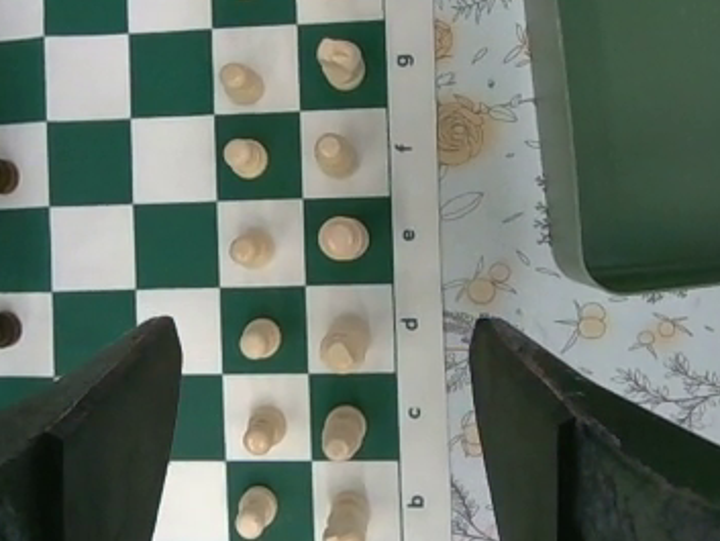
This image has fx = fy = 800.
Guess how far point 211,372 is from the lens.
Approximately 34.3 cm.

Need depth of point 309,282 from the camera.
Approximately 34.0 cm.

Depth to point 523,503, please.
Approximately 11.7 cm.

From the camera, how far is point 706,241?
Approximately 33.0 cm.

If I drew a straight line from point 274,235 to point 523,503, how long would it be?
Approximately 23.6 cm.

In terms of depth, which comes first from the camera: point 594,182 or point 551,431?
Point 551,431.

